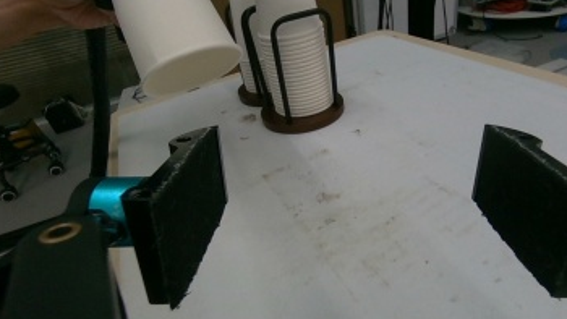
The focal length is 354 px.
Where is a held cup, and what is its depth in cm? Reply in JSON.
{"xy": [169, 24], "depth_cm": 20.4}
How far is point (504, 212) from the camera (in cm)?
9.5
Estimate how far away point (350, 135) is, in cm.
39.5
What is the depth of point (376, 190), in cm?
30.9
